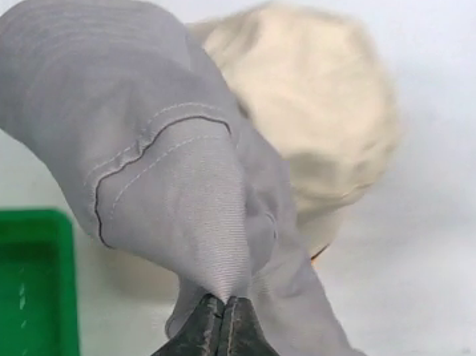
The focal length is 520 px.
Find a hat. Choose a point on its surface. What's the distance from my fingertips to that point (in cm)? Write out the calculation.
Where the fingertips would meet: pixel (229, 309), depth: about 14.9 cm
Hat: pixel (306, 76), depth: about 33.7 cm
Ahead = object depth - fingertip depth = 33.7 - 14.9 = 18.8 cm
Right of the fingertips: about 4.3 cm
Down from the fingertips: about -13.0 cm
Straight-line distance = sqrt(ahead^2 + right^2 + down^2) = sqrt(18.8^2 + 4.3^2 + (-13.0)^2) = 23.3 cm
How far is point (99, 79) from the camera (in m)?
0.201
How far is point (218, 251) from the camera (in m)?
0.154
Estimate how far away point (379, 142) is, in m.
0.356
